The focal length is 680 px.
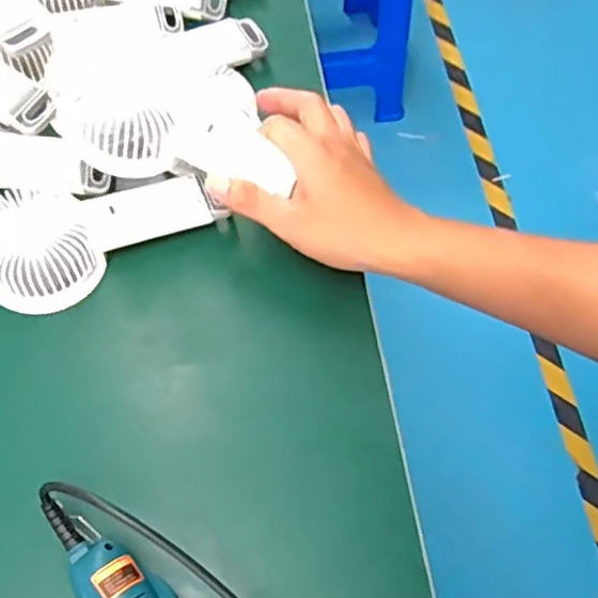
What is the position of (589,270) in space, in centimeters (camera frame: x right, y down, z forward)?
(16.1, -1.3, 39.2)

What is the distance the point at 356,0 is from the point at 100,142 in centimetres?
132.6

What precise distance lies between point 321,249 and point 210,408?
12.8 cm

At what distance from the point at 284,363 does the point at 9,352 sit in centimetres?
18.8

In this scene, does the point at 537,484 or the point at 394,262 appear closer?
the point at 394,262

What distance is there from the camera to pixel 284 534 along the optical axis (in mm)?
405

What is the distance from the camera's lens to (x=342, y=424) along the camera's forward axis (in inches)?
17.57

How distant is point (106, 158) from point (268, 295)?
142 millimetres

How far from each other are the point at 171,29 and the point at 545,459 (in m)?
0.93

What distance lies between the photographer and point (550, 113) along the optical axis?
6.083 feet

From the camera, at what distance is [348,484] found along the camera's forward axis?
0.42 meters

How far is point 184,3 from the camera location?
606mm

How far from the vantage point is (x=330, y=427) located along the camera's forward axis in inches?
17.51

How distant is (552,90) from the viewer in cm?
184.6

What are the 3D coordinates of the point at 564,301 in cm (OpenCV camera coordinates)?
(15.1, 0.4, 40.1)

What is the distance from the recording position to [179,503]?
0.41 metres

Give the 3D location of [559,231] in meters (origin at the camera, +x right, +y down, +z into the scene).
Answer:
(0.569, -0.137, 1.562)

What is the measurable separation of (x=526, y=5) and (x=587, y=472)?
1195 millimetres

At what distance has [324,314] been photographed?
48.2cm
